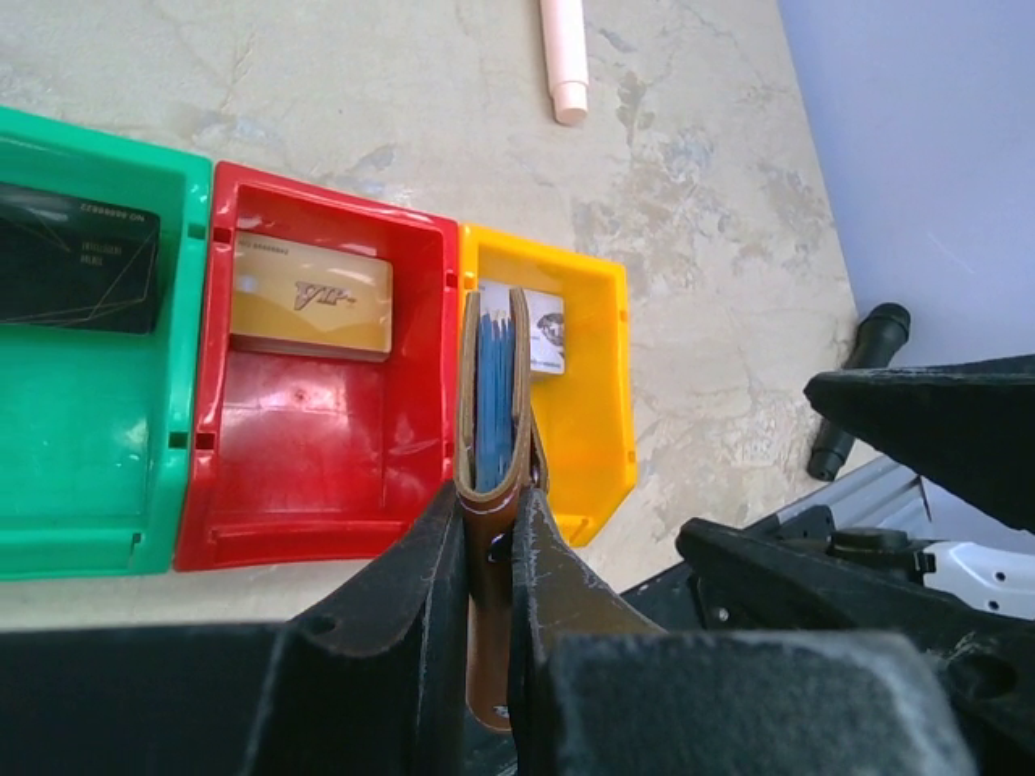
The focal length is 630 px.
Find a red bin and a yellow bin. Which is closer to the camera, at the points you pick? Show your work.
Red bin: at (321, 456), depth ≈ 35.3 cm
Yellow bin: at (584, 404), depth ≈ 41.0 cm
Comparison: 35.3 < 41.0
Answer: red bin
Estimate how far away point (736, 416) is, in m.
0.563
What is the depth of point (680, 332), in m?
0.538
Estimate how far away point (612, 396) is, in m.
0.388
